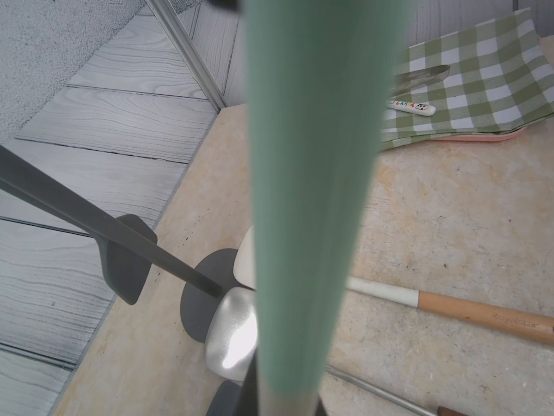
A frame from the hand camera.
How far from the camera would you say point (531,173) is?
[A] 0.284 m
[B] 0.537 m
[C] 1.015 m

A

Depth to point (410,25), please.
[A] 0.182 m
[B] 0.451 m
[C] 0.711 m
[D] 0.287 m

B

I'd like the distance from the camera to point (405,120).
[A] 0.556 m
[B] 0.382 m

B

